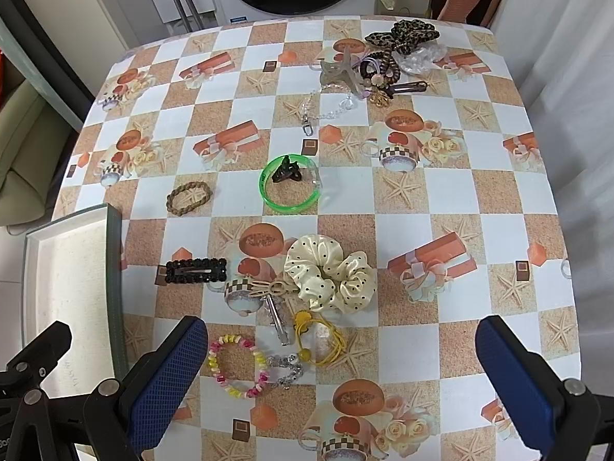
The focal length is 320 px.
the cream scrunchie grip opening:
9.5 cm.
the cream scrunchie camera range:
30.7 cm.
